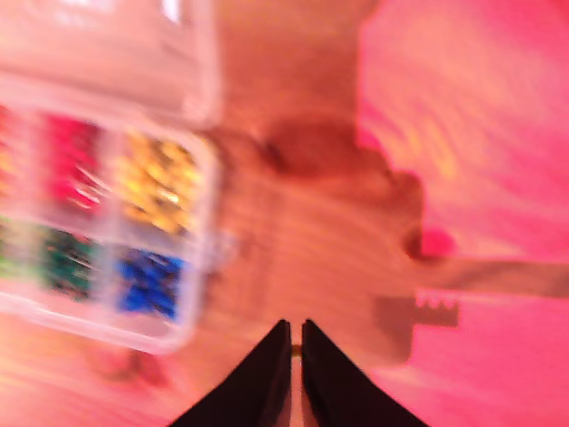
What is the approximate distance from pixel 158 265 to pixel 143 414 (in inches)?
2.48

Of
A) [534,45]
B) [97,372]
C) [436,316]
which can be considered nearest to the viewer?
[534,45]

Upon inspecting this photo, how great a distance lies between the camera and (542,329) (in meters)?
0.147

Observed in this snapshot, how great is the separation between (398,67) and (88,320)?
0.375 feet

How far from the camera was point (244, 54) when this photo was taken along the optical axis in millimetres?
137

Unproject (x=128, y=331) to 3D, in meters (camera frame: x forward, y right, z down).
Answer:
(0.150, -0.046, 0.035)

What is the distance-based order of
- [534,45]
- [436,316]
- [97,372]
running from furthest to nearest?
[97,372], [436,316], [534,45]

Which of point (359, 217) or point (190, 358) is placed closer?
point (359, 217)

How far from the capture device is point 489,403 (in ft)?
0.513

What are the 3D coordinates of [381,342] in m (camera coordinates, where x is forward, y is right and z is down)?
(0.156, 0.030, 0.040)

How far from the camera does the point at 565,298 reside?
144 millimetres

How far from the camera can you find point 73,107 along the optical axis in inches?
5.14

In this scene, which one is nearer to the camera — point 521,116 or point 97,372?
point 521,116

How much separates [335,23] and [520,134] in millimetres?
56

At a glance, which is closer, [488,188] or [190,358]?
[488,188]

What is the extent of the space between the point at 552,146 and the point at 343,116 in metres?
0.055

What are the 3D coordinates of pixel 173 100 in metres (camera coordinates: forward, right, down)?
(0.142, -0.031, -0.031)

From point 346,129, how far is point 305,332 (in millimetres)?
56

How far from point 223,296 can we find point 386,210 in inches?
2.26

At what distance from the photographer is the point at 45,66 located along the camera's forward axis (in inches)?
5.72

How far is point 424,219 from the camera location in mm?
143

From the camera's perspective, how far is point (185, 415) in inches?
3.32

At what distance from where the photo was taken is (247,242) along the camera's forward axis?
0.501 feet
